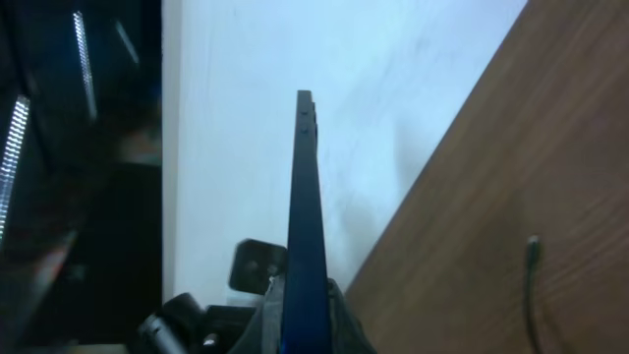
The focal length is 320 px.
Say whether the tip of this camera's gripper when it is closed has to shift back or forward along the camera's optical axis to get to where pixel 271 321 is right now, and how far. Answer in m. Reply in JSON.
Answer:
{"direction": "back", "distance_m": 0.029}

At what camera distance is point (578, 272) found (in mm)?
266

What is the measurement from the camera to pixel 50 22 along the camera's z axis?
159.2 centimetres

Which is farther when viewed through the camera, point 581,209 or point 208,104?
point 208,104

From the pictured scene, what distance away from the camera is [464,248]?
1.279 feet

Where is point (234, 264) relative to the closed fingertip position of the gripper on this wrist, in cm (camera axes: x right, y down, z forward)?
(-6.2, 3.6, 16.1)

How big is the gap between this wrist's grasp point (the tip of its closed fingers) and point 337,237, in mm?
507

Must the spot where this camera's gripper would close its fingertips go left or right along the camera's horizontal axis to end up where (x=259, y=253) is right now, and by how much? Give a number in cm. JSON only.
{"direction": "left", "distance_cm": 4.3}

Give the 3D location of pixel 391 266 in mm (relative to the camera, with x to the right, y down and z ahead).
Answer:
(135, 153, 537)

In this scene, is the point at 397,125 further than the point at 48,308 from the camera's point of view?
No

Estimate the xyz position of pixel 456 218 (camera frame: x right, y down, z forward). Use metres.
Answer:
(0.186, 0.055, 0.409)

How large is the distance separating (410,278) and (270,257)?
29.8 cm

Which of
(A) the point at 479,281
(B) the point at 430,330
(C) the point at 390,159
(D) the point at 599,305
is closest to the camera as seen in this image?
(D) the point at 599,305

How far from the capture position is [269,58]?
36.6cm

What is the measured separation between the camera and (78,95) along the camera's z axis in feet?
6.04

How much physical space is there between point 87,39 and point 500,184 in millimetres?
2045

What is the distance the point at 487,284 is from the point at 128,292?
142.1 centimetres

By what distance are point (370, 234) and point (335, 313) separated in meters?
0.55

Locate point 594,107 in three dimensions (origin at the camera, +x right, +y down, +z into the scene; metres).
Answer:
(0.244, -0.059, 0.273)

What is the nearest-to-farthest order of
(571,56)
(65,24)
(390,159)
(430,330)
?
(571,56) → (430,330) → (390,159) → (65,24)

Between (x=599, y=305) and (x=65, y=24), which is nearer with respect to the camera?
(x=599, y=305)

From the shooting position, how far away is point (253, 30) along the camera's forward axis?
34.3 cm

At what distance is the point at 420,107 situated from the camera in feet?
1.44

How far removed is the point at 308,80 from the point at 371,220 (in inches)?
11.62

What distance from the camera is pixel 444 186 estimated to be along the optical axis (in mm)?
440

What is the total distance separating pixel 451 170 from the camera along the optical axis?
43.2 centimetres

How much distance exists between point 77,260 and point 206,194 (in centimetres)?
121.3
